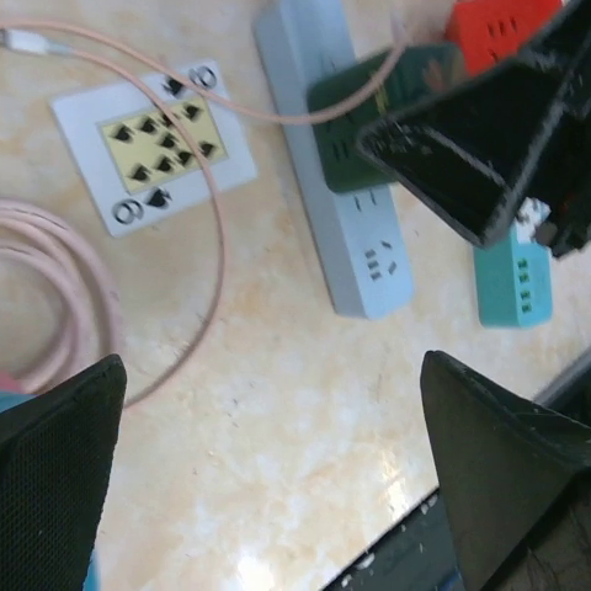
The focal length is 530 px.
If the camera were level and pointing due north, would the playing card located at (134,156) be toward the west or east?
west
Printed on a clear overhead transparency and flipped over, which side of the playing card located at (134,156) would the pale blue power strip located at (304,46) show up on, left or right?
left
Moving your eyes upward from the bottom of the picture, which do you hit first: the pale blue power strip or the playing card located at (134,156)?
the playing card
